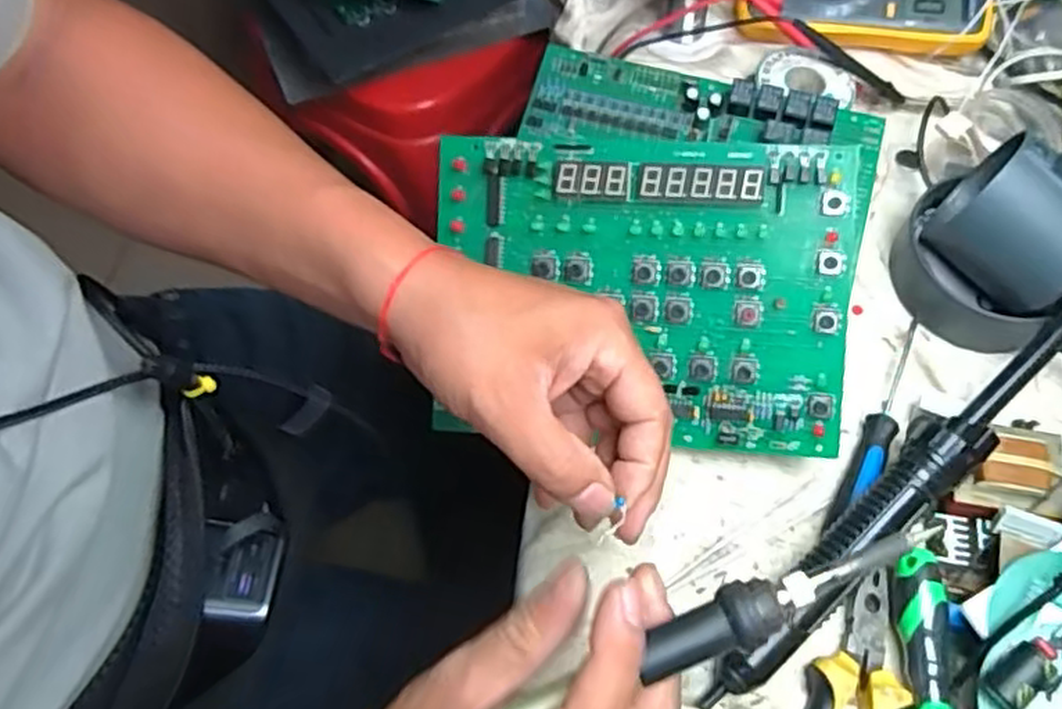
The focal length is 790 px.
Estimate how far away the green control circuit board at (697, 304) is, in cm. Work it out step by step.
Edge pixels: (437, 231), (864, 231)
Real size ≈ 22.5 cm
Size in pixels = 864 - 437 = 427 px
Distance from the camera = focal length * real size / size in pixels = 790 * 22.5 / 427 = 41.6 cm
